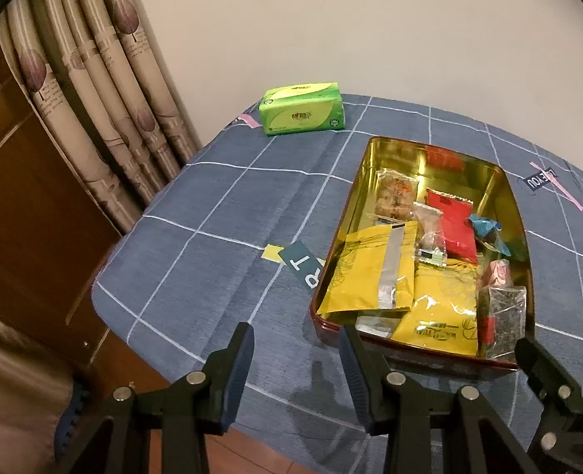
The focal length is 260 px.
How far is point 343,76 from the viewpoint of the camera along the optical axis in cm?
47.2

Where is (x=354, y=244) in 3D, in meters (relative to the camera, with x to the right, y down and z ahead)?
(0.055, 0.007, 0.220)

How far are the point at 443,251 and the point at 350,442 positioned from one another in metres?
0.16

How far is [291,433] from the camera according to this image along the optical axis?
0.15 m

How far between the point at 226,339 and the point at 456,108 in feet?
1.86

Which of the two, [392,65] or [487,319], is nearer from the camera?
[487,319]

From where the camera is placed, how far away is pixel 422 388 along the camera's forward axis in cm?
6.2

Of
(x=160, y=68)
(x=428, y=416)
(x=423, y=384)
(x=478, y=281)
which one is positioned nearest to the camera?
(x=428, y=416)

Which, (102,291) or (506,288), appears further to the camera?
(102,291)

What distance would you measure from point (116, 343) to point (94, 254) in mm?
369

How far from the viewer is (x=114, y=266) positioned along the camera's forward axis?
29.2 cm

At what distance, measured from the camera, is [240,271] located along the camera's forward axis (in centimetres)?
24.9

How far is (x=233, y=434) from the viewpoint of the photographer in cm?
55.4

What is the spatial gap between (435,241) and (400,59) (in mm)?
428

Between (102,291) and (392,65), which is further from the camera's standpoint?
(392,65)

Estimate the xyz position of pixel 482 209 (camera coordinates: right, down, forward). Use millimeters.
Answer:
(231, -40, 247)

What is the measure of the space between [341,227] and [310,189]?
116mm

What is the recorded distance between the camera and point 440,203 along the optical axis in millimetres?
239

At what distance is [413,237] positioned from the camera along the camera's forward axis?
191 millimetres

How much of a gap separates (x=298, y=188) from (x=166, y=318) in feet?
0.70

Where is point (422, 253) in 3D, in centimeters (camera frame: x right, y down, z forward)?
(10.1, 1.1, 18.0)

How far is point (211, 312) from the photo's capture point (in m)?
0.23

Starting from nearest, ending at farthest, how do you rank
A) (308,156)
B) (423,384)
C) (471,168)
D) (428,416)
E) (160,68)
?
(428,416), (423,384), (471,168), (308,156), (160,68)
